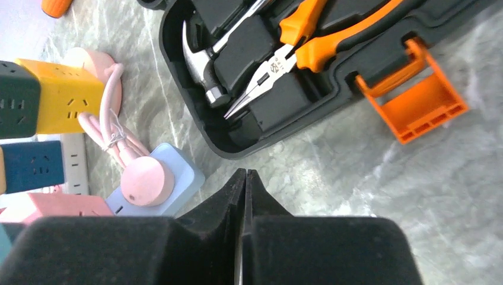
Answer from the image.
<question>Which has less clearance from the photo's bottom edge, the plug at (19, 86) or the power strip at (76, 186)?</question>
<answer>The power strip.</answer>
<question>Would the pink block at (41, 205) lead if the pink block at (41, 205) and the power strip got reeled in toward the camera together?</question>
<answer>Yes.</answer>
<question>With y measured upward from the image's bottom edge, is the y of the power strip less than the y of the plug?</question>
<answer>Yes.</answer>
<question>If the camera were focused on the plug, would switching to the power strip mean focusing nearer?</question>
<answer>No.</answer>
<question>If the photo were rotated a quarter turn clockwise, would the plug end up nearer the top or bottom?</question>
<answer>Top.</answer>
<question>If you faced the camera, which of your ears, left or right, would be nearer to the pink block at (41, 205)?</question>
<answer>Right.</answer>
